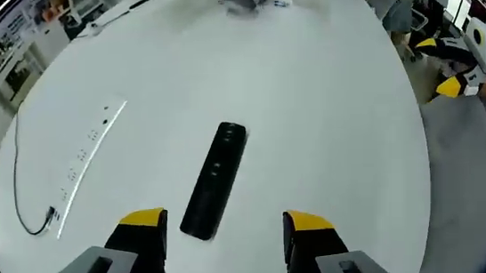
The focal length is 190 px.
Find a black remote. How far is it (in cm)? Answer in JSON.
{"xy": [205, 209], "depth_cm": 19.3}
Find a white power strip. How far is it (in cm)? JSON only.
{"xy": [108, 111], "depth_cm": 30.1}
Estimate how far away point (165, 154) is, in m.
0.25
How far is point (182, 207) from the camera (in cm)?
20.6
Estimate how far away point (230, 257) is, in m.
0.17
